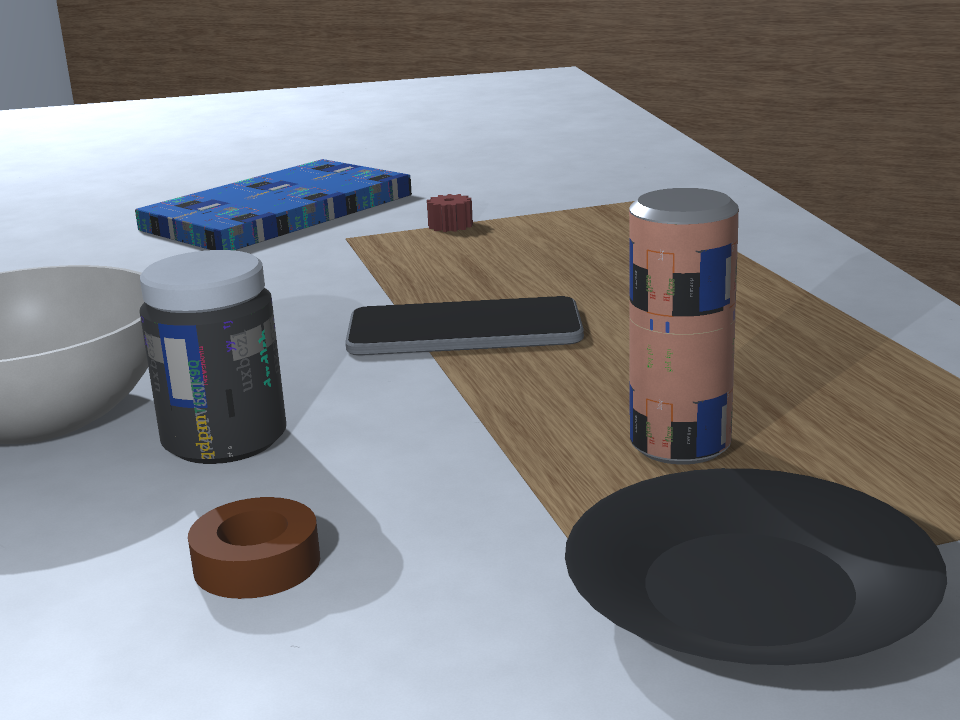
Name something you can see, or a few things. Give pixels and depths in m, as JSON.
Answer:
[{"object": "jar", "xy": [212, 355], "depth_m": 0.640}, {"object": "can", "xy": [682, 323], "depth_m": 0.608}]

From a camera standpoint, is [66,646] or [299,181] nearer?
[66,646]

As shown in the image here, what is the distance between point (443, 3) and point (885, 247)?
1450 millimetres

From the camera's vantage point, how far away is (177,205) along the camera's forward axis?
1105 mm

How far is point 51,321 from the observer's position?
2.594ft

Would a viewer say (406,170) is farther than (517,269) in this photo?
Yes

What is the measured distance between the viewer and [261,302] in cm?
65.5

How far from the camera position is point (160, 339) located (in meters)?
0.64

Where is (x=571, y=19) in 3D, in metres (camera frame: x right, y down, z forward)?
(0.259, -0.964, 3.531)

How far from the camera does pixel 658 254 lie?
0.60 meters

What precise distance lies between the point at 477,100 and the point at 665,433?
1.05m

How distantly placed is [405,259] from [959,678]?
1.988ft

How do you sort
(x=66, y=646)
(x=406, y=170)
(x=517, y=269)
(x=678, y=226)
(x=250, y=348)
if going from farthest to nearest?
1. (x=406, y=170)
2. (x=517, y=269)
3. (x=250, y=348)
4. (x=678, y=226)
5. (x=66, y=646)

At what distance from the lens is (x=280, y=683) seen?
0.49 m

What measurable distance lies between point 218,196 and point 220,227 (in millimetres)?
106

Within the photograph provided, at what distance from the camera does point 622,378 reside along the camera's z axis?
2.455 feet

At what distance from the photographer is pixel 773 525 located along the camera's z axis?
0.57m

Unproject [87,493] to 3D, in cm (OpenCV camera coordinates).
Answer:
(-20.3, 6.9, 64.5)
